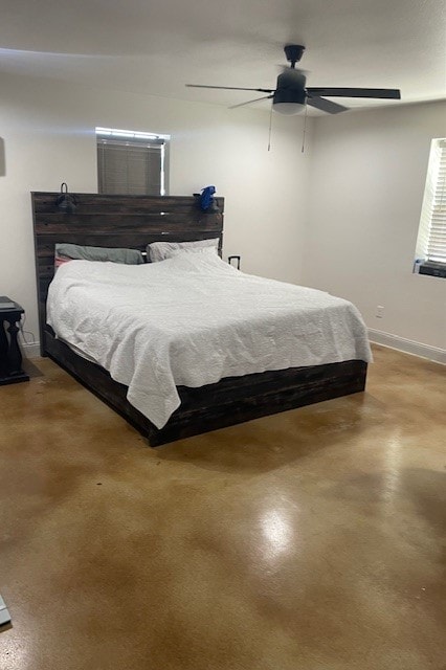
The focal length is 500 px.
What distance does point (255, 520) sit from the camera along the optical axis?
2418 millimetres

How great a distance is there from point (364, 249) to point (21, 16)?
4.05m

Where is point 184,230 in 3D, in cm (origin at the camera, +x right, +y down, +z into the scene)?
(-40, -109, 520)

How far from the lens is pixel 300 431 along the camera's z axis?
3377 millimetres

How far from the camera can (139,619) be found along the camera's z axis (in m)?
1.84

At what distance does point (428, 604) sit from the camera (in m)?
1.95

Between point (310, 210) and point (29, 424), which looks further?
point (310, 210)

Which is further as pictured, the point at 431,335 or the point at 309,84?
the point at 431,335

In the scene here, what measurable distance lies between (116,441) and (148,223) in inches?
99.2

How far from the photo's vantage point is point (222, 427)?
11.1ft

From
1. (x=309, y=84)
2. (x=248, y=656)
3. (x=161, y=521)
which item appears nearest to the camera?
(x=248, y=656)

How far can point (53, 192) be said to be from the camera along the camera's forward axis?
4.46 meters

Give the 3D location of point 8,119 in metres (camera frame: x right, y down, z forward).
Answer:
(-1.78, -1.79, 4.16)

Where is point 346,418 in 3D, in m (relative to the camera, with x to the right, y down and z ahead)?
(0.89, 0.60, 3.62)

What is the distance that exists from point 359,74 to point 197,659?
3.77m

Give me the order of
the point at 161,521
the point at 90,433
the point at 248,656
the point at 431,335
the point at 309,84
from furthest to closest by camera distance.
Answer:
the point at 431,335 → the point at 309,84 → the point at 90,433 → the point at 161,521 → the point at 248,656

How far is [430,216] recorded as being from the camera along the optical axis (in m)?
5.00

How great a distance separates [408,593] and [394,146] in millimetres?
4403

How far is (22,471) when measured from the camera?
2764 millimetres

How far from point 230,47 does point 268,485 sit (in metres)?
2.62

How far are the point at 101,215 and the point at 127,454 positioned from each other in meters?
2.55

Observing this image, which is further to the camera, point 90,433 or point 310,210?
point 310,210

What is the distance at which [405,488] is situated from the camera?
2.76 meters
